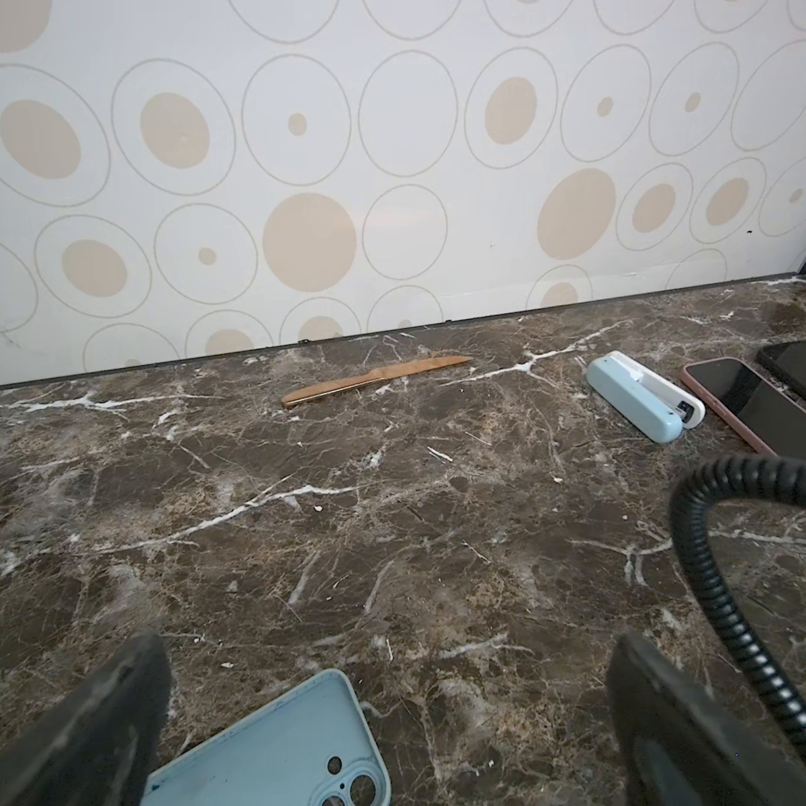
Q: In the wrist camera, up or down from the end effector centerline, how far is the light blue phone case at <269, 759>? Tell me briefly.
A: 19.3 cm down.
Q: The light blue phone case at <269, 759> is to the right of the end effector, true? Answer yes or no.
A: no
Q: Estimate the distance from the fingertips to the wooden knife at <395, 371>. Tell me briefly.
A: About 40.9 cm from the wooden knife at <395, 371>.
Q: whats the distance gripper tips -> the pale blue gadget at <655, 404>
Tell me briefly.
A: Approximately 40.9 cm.
